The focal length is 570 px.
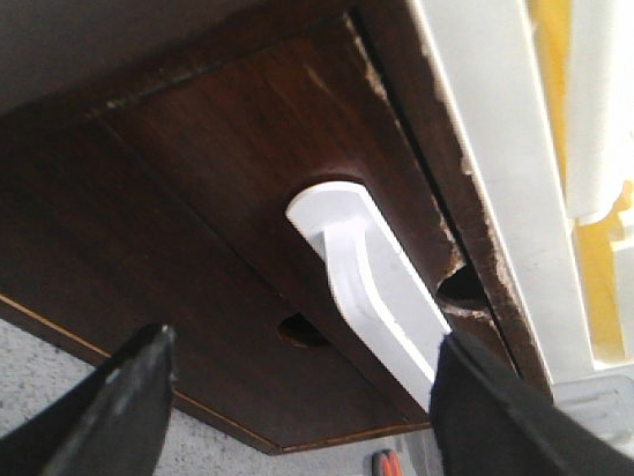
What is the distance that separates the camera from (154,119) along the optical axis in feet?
0.538

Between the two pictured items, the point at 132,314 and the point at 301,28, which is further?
the point at 132,314

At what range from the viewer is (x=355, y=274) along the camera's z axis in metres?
0.193

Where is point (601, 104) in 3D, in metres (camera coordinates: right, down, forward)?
(0.091, -0.043, 0.182)

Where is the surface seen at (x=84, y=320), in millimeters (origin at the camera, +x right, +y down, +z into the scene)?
(-104, 37, 258)

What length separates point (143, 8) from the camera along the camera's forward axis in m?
0.163

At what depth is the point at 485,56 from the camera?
0.164 meters

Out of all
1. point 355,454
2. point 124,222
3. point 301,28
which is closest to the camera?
point 301,28

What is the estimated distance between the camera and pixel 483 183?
208 mm

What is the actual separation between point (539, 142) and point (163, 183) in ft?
0.416

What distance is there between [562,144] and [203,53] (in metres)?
0.130

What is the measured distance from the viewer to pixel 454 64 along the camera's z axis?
0.543ft

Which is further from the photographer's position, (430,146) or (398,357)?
(398,357)

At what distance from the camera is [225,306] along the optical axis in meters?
0.252

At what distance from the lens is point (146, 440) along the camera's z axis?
0.094 meters

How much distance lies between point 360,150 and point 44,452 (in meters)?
0.130

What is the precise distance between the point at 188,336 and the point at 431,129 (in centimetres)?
16.0

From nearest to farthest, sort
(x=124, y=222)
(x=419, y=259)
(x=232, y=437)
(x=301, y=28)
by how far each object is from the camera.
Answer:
(x=301, y=28), (x=124, y=222), (x=419, y=259), (x=232, y=437)

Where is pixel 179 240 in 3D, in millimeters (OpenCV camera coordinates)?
(-51, 1, 211)

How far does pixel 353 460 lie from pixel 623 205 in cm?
45.8

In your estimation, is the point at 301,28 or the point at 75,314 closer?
the point at 301,28

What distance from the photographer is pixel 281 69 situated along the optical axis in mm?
153

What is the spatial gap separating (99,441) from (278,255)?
14.9 centimetres
